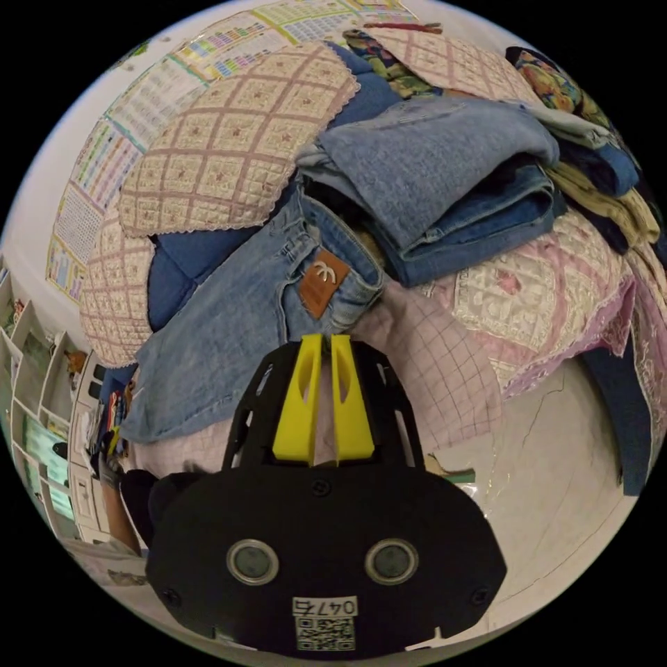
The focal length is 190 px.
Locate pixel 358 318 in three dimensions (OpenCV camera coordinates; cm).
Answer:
(2.7, -2.6, 23.8)

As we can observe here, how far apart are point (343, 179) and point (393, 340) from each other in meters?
0.198

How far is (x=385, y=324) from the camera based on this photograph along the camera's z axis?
225 millimetres

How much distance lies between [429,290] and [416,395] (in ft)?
0.413

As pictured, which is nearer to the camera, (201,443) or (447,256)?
(447,256)

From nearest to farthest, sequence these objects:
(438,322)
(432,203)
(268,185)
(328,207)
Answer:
(432,203), (438,322), (328,207), (268,185)

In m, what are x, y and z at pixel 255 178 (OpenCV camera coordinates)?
(-0.243, -0.479, 0.433)

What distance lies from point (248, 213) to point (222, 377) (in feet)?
1.681

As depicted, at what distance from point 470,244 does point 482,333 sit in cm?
10.4

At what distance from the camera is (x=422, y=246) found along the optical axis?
18.0cm

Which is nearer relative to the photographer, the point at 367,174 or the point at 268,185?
the point at 367,174

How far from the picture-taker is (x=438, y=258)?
0.187 meters

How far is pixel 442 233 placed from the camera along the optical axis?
0.167 meters

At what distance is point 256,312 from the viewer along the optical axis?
32.5 centimetres

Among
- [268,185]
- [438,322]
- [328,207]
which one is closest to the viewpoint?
[438,322]

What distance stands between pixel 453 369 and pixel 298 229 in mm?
402

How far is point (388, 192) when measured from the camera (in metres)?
0.142

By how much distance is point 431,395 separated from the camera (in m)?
0.190

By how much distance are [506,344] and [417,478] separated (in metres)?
0.224

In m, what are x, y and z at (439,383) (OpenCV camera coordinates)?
(0.109, 0.046, 0.187)

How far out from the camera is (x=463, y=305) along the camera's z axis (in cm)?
20.0

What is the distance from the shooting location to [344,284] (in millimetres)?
236
